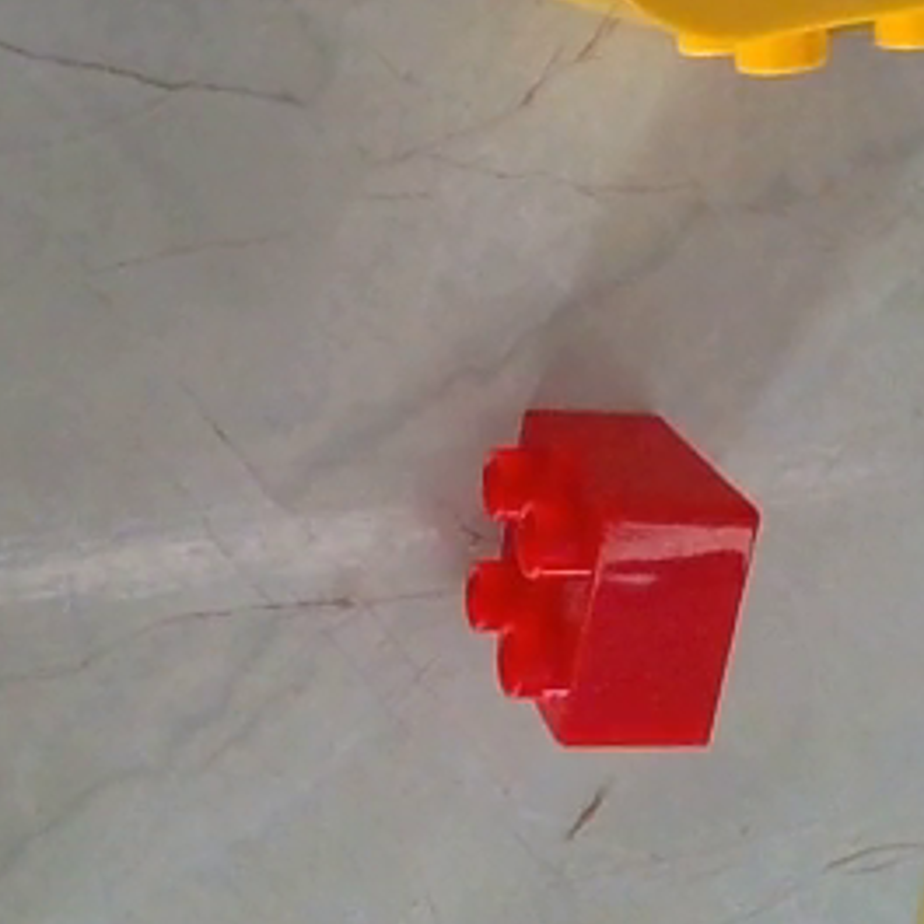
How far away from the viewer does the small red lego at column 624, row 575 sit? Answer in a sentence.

The small red lego at column 624, row 575 sits about 155 millimetres away.

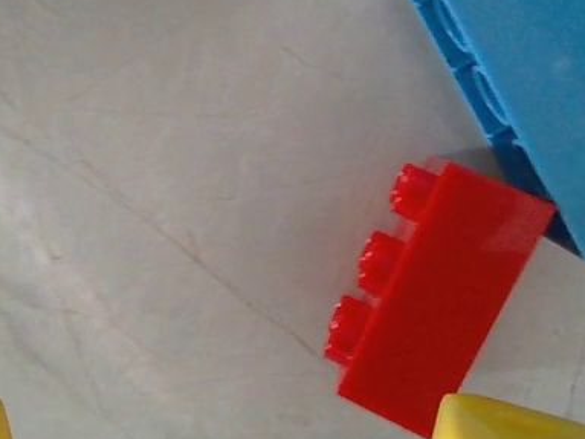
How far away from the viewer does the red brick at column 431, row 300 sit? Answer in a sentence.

The red brick at column 431, row 300 sits about 106 millimetres away.

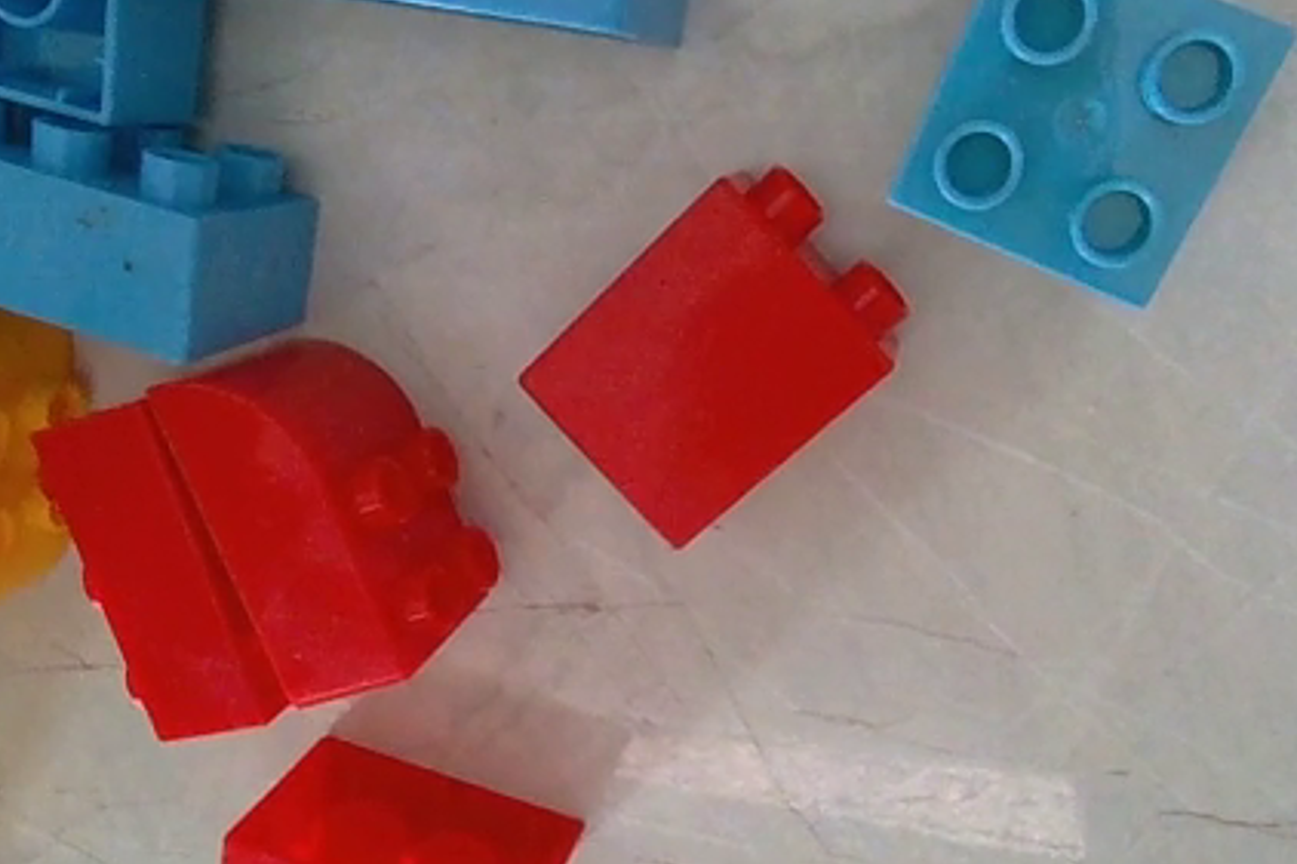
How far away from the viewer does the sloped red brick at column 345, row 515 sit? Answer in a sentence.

The sloped red brick at column 345, row 515 sits about 156 millimetres away.

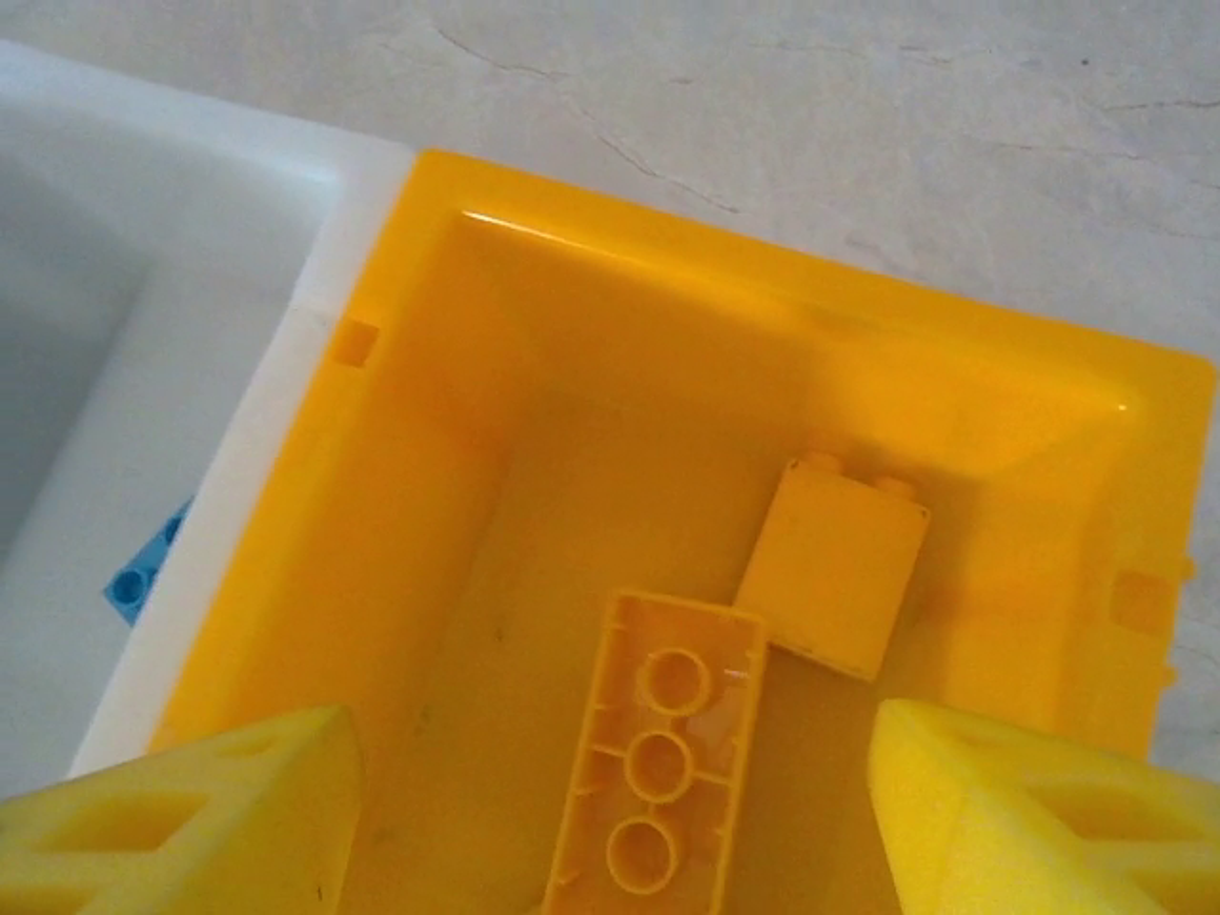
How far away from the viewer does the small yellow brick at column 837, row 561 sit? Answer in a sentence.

The small yellow brick at column 837, row 561 sits about 154 millimetres away.

